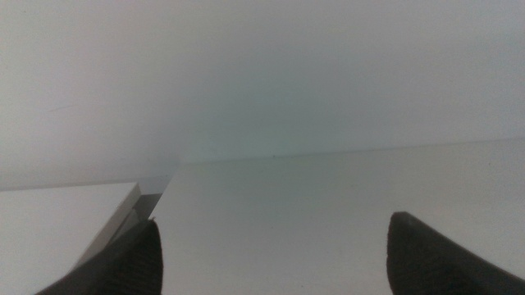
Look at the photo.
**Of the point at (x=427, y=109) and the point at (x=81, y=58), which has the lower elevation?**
point at (x=427, y=109)

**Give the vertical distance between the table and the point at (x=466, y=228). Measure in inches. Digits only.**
0.0

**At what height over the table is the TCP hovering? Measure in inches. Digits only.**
7.9

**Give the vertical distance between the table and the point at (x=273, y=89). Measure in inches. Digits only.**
5.0

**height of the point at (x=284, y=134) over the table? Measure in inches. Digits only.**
1.7

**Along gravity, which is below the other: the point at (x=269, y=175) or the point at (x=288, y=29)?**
point at (x=269, y=175)

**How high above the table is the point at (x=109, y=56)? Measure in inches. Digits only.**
8.1

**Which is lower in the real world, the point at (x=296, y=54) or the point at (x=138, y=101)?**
point at (x=138, y=101)

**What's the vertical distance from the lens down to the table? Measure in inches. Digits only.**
10.8

